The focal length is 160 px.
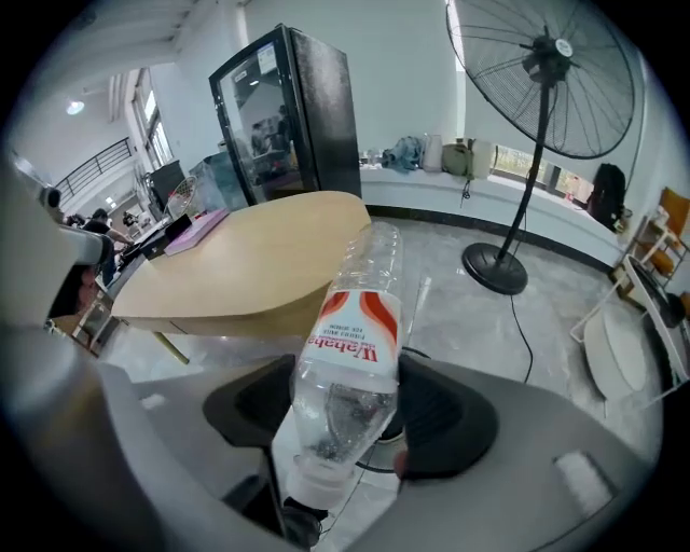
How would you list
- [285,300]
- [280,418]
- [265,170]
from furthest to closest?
[265,170] > [285,300] > [280,418]

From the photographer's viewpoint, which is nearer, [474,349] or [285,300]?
[285,300]

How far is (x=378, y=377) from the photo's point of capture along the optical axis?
0.232ft

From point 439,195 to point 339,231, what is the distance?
110.3cm

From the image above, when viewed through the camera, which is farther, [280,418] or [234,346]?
[234,346]

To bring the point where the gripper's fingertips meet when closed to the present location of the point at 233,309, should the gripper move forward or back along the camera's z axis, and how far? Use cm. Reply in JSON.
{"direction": "forward", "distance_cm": 9.5}

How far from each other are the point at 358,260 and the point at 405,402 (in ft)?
0.31

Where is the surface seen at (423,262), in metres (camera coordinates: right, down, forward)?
(0.459, -0.091, 0.871)

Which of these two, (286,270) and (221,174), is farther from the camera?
(221,174)

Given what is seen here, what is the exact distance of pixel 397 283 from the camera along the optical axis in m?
0.11

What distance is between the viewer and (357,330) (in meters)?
0.09

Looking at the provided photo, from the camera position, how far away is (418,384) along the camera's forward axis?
64mm

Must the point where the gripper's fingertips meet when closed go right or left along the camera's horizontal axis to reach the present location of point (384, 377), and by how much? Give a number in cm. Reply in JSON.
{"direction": "right", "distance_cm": 2.7}

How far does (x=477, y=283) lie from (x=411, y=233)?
562 mm

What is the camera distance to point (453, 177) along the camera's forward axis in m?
0.86

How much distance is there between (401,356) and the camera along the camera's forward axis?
8.5 cm

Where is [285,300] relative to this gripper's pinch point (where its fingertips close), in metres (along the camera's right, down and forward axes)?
(-0.067, -0.025, 0.095)

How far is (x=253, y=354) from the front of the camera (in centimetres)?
61.7

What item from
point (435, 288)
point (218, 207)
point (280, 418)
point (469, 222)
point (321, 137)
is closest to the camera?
point (280, 418)

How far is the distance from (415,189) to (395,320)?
50.10 inches

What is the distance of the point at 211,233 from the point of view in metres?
0.46

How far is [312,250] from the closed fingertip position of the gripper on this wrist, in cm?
20.1

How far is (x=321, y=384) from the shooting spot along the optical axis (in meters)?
0.07

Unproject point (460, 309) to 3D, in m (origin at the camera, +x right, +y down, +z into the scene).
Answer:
(0.526, 0.140, 0.626)

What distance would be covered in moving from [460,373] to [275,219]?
0.48 metres

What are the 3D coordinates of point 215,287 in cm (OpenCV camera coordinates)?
(-22.8, 1.6, 24.7)

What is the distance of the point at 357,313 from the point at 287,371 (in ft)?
0.17
